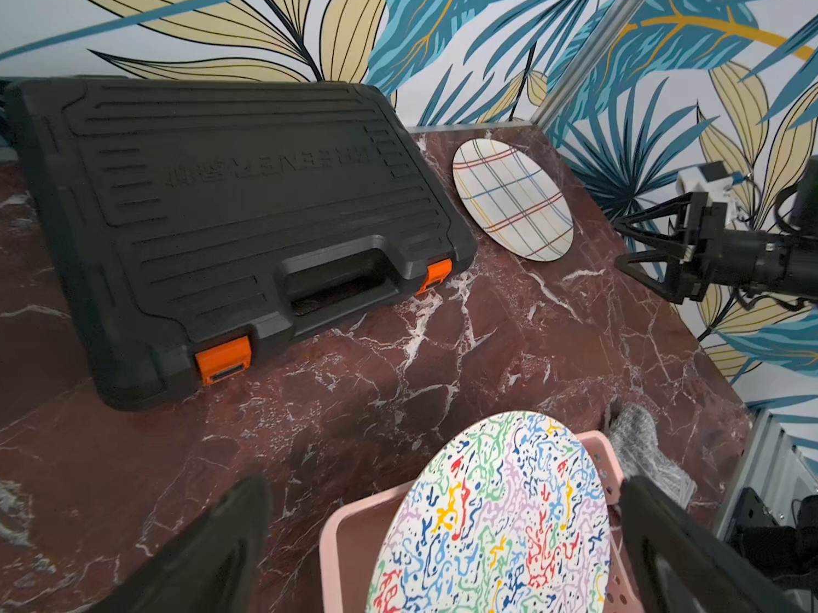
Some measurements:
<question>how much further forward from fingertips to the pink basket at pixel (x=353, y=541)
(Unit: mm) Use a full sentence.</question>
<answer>The along-axis distance from the fingertips to the pink basket at pixel (x=353, y=541) works out to 125 mm.</answer>
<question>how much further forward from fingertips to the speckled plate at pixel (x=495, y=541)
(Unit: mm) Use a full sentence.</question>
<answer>The along-axis distance from the fingertips to the speckled plate at pixel (x=495, y=541) works out to 122 mm.</answer>
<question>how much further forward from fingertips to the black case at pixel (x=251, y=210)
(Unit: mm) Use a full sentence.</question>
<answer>The along-axis distance from the fingertips to the black case at pixel (x=251, y=210) works out to 263 mm.</answer>
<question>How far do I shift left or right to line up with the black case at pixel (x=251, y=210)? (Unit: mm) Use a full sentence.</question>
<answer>Centering the tool tip on the black case at pixel (x=251, y=210) calls for a sideways translation of 172 mm left.</answer>
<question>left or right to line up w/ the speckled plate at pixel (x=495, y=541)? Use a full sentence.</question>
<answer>Relative to the end effector, the speckled plate at pixel (x=495, y=541) falls on the right.</answer>
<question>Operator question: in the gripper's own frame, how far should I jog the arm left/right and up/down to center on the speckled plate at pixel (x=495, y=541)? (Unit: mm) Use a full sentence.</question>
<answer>In gripper coordinates, pointing the fingers straight at the speckled plate at pixel (x=495, y=541) calls for a shift of 45 mm right and 233 mm down.</answer>
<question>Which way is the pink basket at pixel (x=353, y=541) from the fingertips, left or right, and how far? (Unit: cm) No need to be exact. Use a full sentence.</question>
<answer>The arm's lateral step to align the jaws with the pink basket at pixel (x=353, y=541) is 8 cm left.</answer>
